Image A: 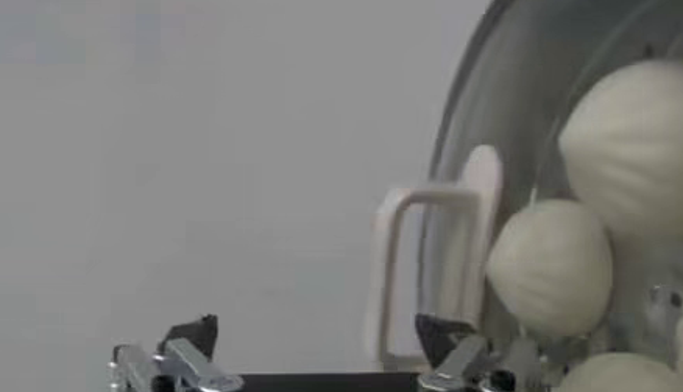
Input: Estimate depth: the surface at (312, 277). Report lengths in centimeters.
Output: about 51.5 cm
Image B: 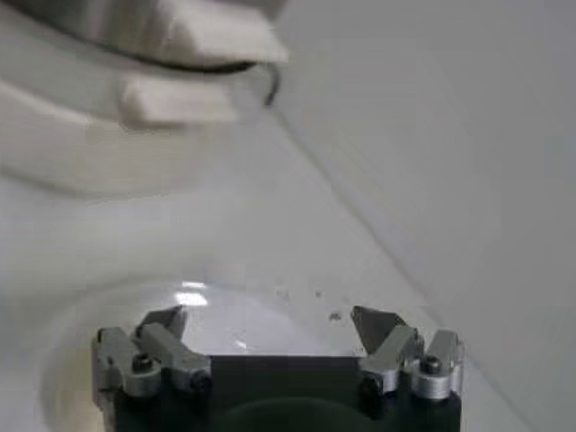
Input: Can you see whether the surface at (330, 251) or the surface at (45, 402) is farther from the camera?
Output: the surface at (330, 251)
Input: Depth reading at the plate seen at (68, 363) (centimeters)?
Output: about 25.6 cm
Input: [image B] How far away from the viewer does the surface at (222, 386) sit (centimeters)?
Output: about 14.9 cm
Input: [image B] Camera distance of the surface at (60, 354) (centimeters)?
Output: about 25.5 cm
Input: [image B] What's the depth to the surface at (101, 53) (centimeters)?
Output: about 27.1 cm
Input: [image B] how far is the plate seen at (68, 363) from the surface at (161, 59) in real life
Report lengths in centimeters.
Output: about 20.3 cm
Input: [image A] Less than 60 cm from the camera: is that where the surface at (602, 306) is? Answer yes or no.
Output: yes
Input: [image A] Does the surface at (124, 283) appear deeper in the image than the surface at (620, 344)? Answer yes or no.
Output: yes
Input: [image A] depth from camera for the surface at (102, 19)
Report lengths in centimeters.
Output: about 48.1 cm
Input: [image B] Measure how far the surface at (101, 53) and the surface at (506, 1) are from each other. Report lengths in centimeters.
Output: about 39.0 cm
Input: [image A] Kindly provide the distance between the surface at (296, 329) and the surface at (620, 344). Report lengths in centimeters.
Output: about 30.7 cm
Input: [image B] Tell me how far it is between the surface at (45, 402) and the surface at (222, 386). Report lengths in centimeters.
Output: about 15.4 cm
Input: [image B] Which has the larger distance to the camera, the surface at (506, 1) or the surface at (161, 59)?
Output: the surface at (506, 1)
